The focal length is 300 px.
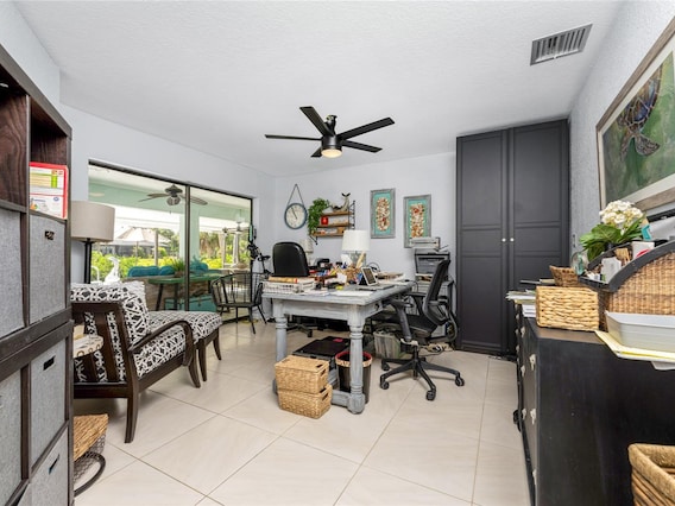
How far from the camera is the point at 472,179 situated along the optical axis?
362 centimetres

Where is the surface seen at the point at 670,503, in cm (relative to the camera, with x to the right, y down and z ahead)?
(80, 60, 74)

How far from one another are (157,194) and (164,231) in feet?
1.67

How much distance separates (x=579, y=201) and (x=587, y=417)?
8.45 feet

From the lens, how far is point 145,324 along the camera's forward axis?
191 centimetres

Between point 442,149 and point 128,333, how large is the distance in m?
4.21

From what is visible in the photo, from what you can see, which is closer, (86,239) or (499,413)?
(499,413)

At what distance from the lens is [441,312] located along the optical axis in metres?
2.73

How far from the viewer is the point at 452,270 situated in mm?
4294

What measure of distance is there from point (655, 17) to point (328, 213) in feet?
13.6

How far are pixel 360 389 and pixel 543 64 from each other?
2.89 meters

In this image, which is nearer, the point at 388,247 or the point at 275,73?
the point at 275,73

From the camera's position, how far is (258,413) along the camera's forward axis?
216 cm

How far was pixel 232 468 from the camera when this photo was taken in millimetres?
1608

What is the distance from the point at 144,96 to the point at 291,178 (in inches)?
119

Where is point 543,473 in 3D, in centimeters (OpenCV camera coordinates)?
(72, 77, 106)

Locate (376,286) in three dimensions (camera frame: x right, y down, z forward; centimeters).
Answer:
(34, 31, 271)

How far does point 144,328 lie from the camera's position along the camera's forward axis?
191 centimetres

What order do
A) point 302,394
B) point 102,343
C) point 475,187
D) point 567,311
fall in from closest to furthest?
1. point 567,311
2. point 102,343
3. point 302,394
4. point 475,187

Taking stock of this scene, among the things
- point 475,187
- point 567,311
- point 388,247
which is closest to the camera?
point 567,311

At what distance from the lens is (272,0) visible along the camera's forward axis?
1761mm

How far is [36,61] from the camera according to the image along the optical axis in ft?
6.72

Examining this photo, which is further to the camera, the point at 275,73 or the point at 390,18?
the point at 275,73
